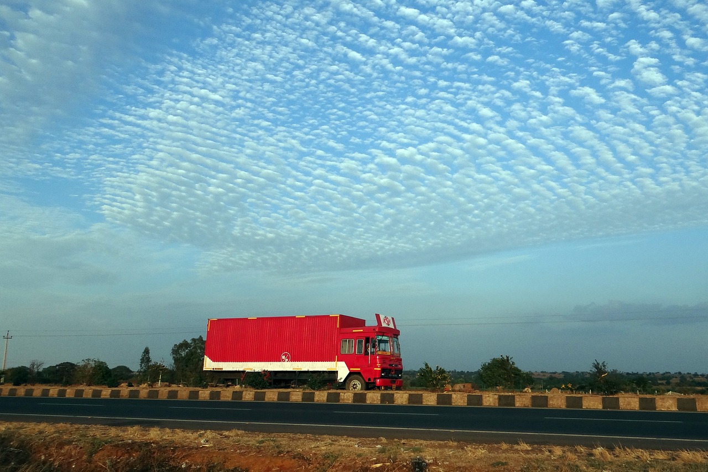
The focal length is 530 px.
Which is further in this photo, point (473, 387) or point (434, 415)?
point (473, 387)

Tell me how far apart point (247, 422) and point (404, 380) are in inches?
1222

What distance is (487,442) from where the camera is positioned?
362 inches

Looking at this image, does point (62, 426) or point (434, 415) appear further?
point (434, 415)

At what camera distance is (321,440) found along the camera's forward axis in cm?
933

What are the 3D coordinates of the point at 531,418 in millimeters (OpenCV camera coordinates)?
(4427, 4558, 13344)

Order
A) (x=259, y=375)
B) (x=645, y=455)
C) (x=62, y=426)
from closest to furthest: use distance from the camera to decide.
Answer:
(x=645, y=455)
(x=62, y=426)
(x=259, y=375)

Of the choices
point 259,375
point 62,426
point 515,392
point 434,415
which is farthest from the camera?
point 259,375

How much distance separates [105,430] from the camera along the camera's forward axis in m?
10.8

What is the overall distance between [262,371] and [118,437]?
18247 mm

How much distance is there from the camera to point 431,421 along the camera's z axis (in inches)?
500

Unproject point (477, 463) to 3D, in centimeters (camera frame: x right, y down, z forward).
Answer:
(165, 303, 712)

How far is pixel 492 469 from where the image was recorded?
22.2 feet

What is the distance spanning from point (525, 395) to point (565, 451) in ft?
37.0

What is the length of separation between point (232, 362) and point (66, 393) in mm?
7956

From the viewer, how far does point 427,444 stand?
8.85 m

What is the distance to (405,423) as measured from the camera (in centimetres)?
1238

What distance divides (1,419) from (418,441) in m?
10.8

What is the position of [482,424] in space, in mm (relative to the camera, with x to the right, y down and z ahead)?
(2886, 4233, 11992)

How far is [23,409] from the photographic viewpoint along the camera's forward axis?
16.8m

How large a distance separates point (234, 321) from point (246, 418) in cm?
1606

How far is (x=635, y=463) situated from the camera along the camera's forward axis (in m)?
6.80

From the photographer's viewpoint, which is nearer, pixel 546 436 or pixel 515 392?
pixel 546 436
